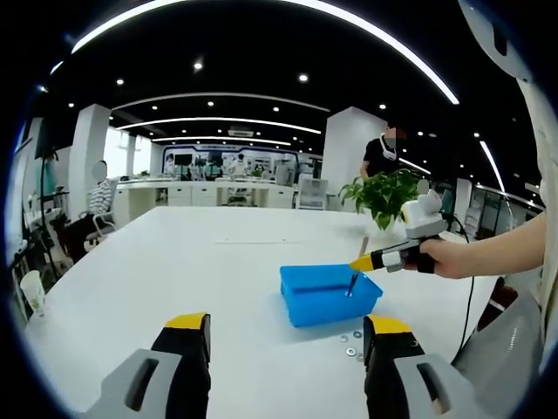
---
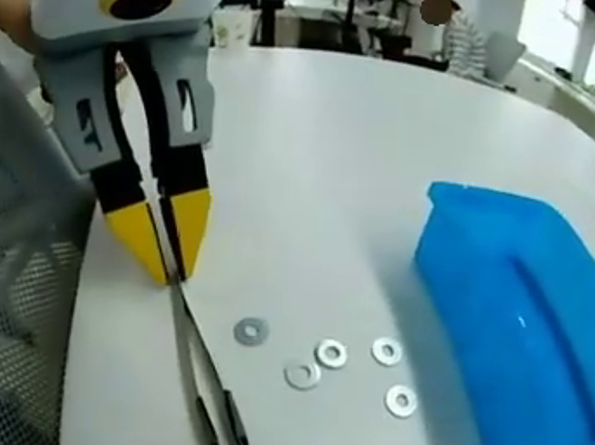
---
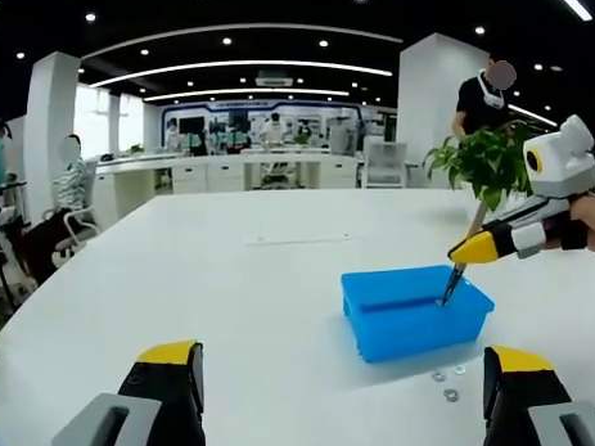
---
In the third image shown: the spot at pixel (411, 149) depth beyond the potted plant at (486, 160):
258.6 cm.
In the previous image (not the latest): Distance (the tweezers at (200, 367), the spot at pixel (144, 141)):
23.3 cm.
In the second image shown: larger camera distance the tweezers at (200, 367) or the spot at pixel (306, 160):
The spot at pixel (306, 160).
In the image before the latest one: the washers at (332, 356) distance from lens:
16.9 cm.
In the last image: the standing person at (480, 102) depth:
125.0 cm.
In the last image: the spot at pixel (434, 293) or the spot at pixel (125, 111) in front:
The spot at pixel (434, 293).
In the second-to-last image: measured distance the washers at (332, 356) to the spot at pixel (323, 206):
11.9 cm.
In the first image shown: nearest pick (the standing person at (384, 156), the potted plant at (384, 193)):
The potted plant.
